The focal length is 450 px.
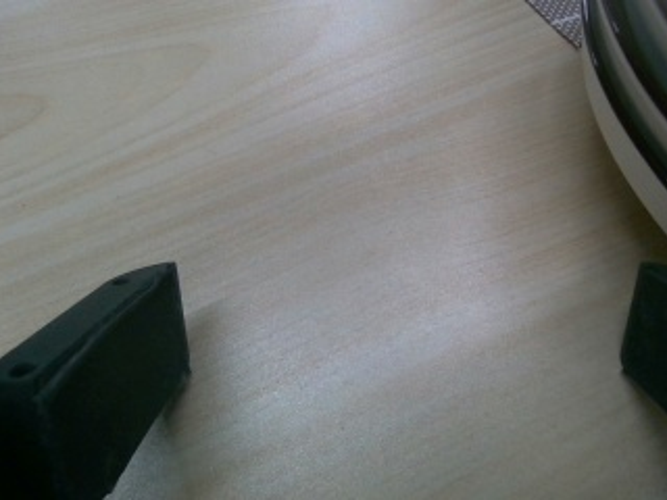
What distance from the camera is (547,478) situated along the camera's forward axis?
0.085m

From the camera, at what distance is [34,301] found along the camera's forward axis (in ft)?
0.350

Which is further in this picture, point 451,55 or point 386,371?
point 451,55

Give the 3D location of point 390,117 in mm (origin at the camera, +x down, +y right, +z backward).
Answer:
(-37, 16, -127)

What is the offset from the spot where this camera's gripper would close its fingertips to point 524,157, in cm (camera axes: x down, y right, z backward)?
(-3.1, 3.5, -0.7)

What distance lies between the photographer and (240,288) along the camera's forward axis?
4.15 inches

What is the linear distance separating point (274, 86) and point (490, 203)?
7.1 cm

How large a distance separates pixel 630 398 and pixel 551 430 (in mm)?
19

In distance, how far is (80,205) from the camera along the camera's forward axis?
0.118m

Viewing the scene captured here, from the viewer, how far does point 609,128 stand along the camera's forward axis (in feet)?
0.287

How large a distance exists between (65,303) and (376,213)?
75 mm

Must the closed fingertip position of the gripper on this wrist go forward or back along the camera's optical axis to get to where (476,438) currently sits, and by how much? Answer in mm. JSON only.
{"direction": "back", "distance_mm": 23}

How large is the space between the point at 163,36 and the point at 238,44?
25 mm

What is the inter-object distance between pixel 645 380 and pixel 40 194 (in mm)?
143

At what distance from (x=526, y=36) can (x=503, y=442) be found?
121 millimetres

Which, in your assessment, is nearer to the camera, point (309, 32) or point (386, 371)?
point (386, 371)

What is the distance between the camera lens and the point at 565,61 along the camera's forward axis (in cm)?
13.4

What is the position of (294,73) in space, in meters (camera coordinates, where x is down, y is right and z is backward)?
(-0.053, -0.011, -0.136)

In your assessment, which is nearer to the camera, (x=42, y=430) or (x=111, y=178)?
(x=42, y=430)

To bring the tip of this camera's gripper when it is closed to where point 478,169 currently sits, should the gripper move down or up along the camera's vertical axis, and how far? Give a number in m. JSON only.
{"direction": "up", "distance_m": 0.028}

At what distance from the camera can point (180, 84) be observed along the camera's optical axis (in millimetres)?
136

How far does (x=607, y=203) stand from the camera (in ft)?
0.365

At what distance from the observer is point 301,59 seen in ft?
0.455

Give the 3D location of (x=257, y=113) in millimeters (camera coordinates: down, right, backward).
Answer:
(-39, -21, -129)

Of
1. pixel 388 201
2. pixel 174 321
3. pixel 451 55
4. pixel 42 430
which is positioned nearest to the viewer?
pixel 42 430

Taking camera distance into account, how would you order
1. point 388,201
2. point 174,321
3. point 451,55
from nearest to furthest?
1. point 174,321
2. point 388,201
3. point 451,55

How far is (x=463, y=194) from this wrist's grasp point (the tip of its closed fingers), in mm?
27
